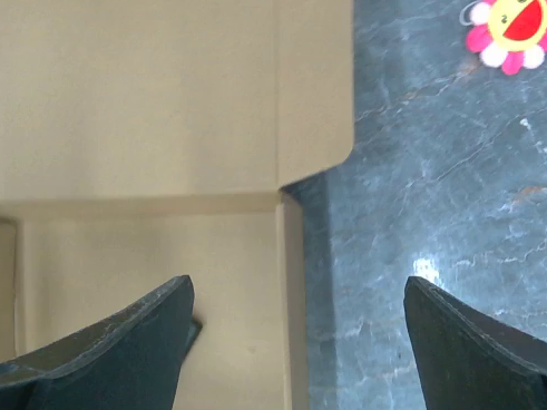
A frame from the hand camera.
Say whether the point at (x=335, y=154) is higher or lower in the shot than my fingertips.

higher

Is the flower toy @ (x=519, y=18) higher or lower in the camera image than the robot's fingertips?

higher

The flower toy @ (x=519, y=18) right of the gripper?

yep

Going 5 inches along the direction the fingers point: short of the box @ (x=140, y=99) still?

yep

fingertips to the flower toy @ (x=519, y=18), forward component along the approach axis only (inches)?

around 8.4 inches

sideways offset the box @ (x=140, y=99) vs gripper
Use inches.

left by 4.2 inches

